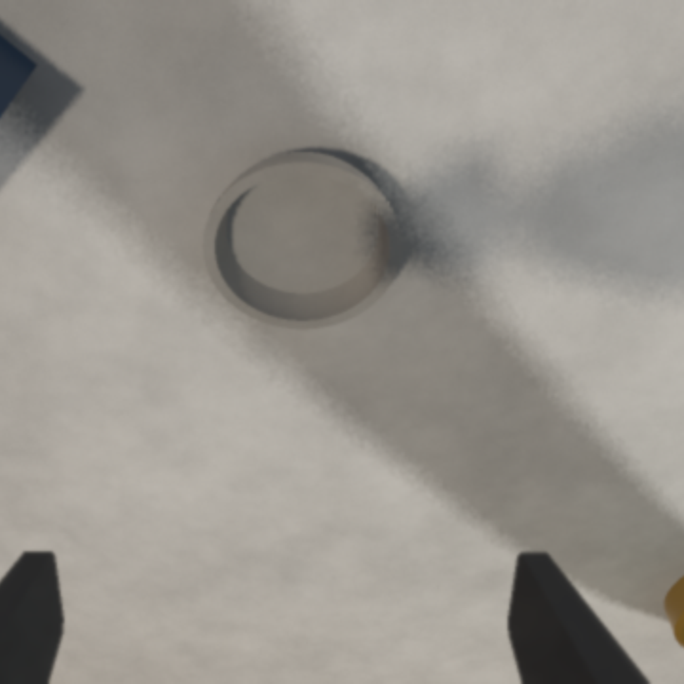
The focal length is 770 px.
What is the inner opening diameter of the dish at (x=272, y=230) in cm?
6 cm
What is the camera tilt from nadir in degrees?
41 degrees
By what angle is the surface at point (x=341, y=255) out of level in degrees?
0 degrees
